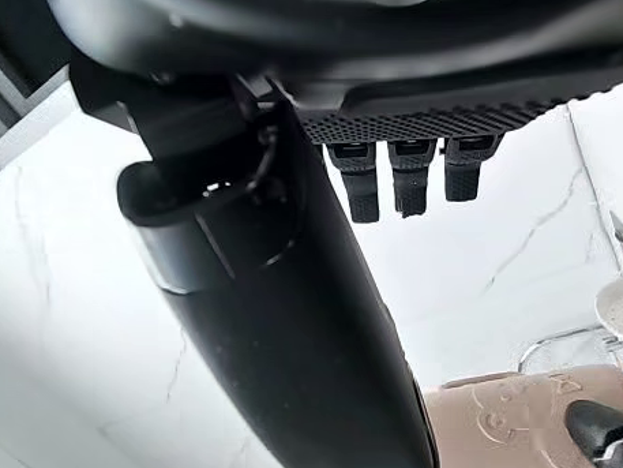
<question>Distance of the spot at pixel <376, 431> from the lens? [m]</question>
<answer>0.08 metres</answer>
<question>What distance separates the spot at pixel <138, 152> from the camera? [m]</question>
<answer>0.92 metres</answer>
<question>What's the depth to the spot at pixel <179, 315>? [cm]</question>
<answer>7 centimetres</answer>
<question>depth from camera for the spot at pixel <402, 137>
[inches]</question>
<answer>4 inches</answer>
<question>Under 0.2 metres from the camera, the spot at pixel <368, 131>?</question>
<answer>yes</answer>
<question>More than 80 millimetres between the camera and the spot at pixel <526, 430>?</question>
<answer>yes</answer>
